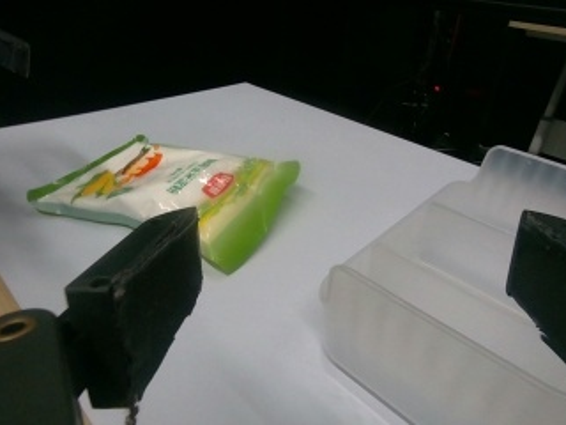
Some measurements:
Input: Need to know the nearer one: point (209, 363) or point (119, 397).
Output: point (119, 397)
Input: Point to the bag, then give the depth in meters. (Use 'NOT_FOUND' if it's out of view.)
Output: (172, 188), 0.358 m
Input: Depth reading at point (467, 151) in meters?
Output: around 1.990 m
